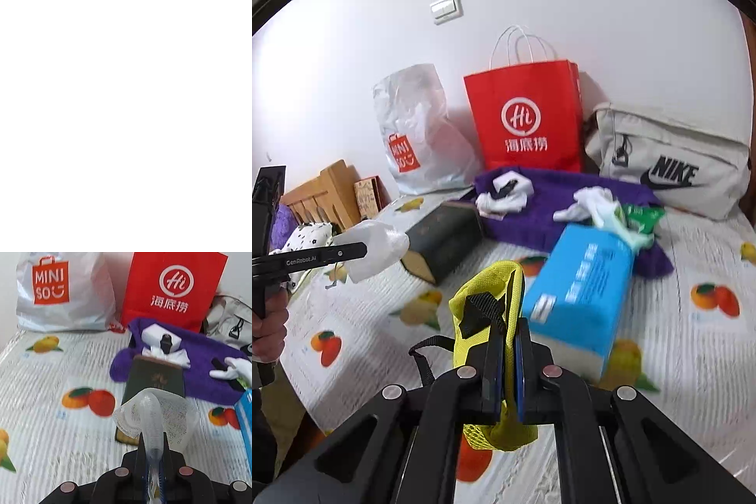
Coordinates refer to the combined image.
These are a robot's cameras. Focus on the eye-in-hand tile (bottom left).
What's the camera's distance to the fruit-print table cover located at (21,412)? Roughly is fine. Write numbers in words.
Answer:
Nine inches.
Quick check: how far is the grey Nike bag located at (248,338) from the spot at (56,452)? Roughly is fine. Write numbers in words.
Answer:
Twenty-one inches.
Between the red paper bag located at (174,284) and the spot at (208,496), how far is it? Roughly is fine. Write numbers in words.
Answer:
Seventeen inches.
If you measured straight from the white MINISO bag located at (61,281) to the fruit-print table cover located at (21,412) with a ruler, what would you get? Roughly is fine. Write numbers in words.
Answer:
Ten inches.
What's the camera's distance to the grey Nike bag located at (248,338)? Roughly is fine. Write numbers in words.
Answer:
Sixteen inches.
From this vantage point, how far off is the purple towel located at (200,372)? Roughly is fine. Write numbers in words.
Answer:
Fourteen inches.
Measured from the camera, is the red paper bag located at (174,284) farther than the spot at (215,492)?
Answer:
Yes.
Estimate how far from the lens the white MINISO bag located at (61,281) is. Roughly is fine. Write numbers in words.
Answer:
Eleven inches.
